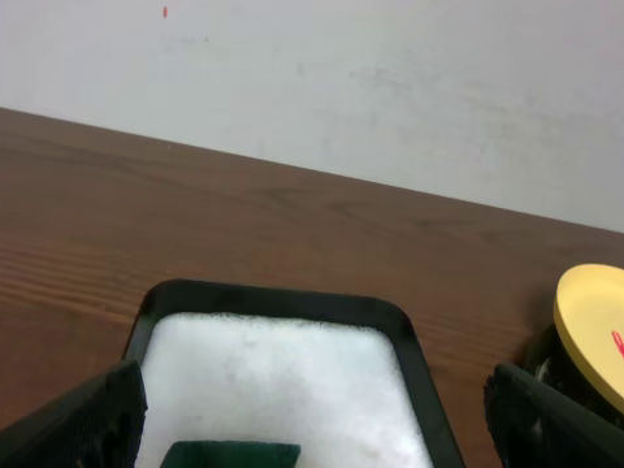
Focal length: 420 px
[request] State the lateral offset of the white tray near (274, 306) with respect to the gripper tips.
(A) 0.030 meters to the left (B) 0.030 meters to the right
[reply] A
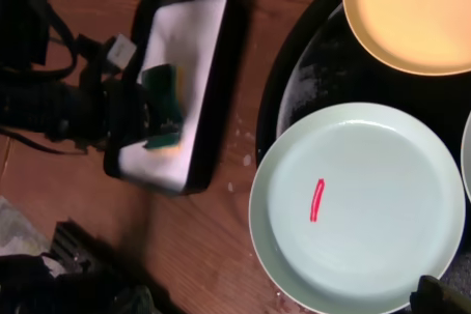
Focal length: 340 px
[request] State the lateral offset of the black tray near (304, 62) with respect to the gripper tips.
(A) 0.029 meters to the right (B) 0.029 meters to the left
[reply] A
